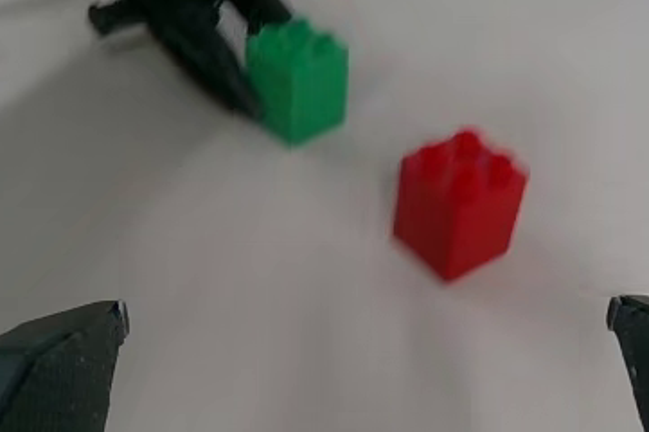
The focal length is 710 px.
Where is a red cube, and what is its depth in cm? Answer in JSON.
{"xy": [459, 206], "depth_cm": 23.1}
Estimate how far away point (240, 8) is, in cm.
35.7
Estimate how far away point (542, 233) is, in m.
0.275
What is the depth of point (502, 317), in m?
0.242
